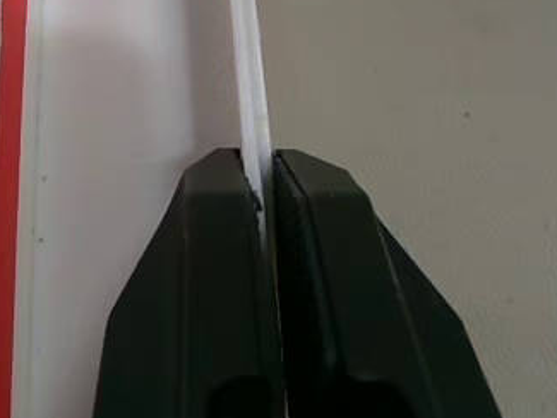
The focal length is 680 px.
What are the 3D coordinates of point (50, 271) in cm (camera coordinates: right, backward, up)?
(-3.5, -10.3, -1.0)

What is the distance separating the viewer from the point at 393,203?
0.100m

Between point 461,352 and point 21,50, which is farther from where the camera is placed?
point 21,50

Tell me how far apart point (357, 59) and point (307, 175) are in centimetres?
2.2

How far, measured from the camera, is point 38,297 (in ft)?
0.332

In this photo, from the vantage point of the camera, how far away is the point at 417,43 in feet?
0.356

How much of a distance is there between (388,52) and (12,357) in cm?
7.3

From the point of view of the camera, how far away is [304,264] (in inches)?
3.50

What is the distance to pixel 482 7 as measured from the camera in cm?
11.1

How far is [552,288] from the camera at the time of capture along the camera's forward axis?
9.9cm

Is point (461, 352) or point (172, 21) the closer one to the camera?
point (461, 352)

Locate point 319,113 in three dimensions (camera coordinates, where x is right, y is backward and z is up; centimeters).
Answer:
(0.6, -10.3, 1.5)

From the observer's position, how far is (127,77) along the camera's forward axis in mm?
112

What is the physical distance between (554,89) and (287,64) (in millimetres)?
41

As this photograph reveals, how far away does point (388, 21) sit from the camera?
0.359ft

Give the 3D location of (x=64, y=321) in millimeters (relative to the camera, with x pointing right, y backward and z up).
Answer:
(-32, -99, -16)

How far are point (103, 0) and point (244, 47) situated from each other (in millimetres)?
32

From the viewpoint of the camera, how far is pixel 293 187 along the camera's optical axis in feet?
0.319

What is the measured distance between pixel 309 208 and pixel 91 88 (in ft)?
0.145

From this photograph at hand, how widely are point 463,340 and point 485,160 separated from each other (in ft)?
0.098

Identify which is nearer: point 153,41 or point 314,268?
point 314,268
